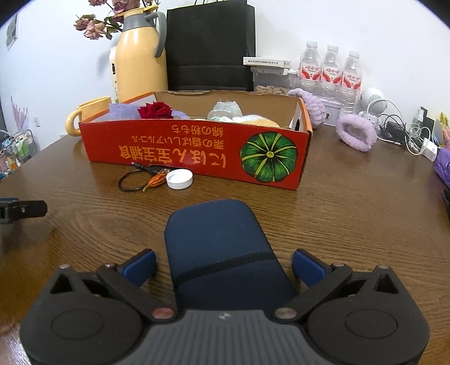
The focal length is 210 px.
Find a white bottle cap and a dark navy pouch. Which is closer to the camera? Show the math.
White bottle cap: at (179, 178), depth ~ 23.1 cm
Dark navy pouch: at (222, 253), depth ~ 12.2 cm
Comparison: 12.2 < 23.1
Closer: dark navy pouch
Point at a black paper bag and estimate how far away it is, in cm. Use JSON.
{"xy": [209, 45], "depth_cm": 45.0}
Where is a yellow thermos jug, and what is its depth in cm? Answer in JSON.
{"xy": [139, 59], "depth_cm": 38.7}
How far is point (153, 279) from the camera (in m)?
0.140
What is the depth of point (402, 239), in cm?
16.7
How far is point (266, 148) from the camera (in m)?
0.205
